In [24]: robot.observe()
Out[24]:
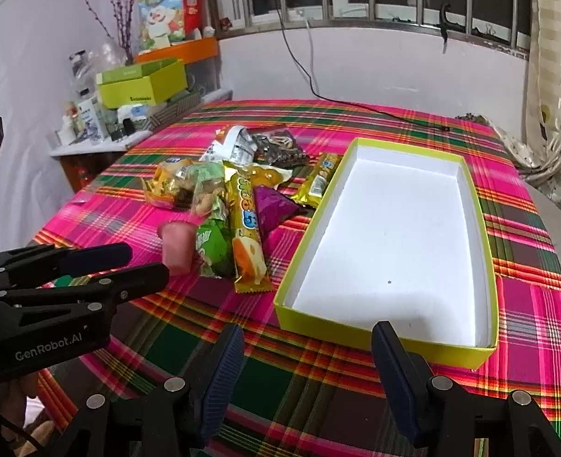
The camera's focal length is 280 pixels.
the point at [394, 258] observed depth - 235 millimeters
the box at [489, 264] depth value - 178 millimeters
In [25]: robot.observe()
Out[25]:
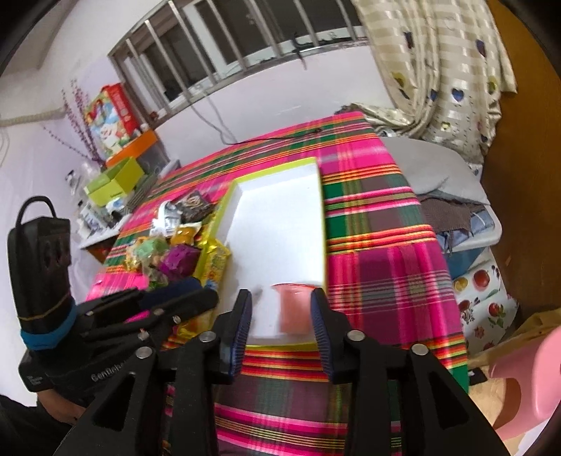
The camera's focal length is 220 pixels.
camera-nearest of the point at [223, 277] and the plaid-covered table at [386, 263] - The plaid-covered table at [386, 263]
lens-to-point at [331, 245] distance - 244 millimeters
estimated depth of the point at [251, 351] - 192 millimeters
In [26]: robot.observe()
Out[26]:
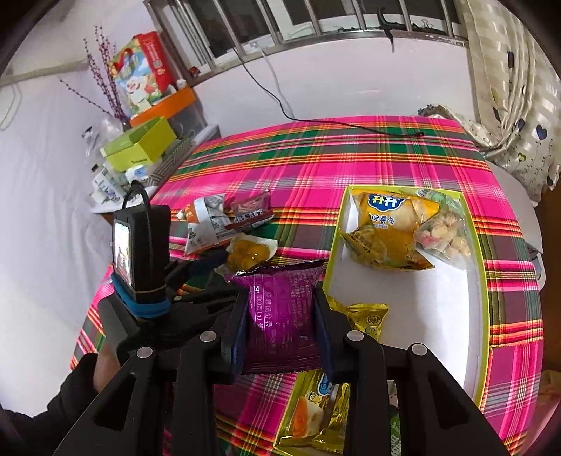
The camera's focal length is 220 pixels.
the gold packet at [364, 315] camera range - 165 millimeters
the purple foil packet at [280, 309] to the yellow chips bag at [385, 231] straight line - 118 millimeters
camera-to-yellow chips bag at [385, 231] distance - 170 millimeters
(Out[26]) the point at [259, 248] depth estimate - 259 millimeters
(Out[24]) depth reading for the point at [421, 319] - 185 millimeters
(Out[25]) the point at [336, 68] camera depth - 561 millimeters
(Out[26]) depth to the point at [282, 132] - 487 millimeters
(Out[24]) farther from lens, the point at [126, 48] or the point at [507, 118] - The point at [126, 48]
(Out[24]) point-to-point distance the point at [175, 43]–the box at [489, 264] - 1000 millimeters
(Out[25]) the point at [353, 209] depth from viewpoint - 268 millimeters
